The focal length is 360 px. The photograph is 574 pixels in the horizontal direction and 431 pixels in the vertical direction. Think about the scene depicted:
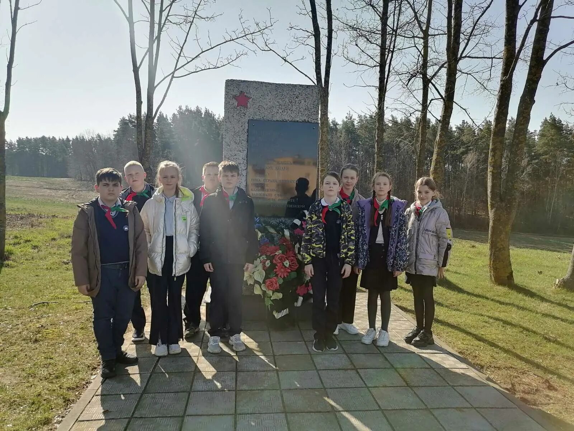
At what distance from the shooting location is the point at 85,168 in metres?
60.5

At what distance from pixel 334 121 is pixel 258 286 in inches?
1401

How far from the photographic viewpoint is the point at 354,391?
298 cm

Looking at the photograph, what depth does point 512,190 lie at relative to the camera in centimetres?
693

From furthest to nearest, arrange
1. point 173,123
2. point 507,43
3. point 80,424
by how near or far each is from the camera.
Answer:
point 173,123, point 507,43, point 80,424

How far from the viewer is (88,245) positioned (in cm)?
299

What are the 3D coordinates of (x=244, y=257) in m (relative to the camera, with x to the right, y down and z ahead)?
(-0.44, 0.44, 3.69)

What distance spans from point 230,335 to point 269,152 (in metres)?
2.36

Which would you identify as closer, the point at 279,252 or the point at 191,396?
the point at 191,396

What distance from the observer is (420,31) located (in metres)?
9.10

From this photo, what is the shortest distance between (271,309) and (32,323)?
3.02 m

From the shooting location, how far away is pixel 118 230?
313cm

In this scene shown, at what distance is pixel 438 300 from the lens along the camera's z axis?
621 cm

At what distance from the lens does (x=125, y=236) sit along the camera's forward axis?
124 inches

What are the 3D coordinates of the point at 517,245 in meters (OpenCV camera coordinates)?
(14.17, 1.84, 21.80)

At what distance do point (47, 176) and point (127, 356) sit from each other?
90.1 m

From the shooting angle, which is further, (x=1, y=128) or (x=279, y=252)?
(x=1, y=128)

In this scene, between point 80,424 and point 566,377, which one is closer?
point 80,424

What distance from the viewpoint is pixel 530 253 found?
12969mm

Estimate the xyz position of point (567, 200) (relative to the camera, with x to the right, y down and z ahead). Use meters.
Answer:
(26.85, -1.43, 34.00)

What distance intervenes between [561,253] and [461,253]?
903 centimetres

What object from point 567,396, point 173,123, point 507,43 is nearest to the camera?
point 567,396

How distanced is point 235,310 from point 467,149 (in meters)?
35.6
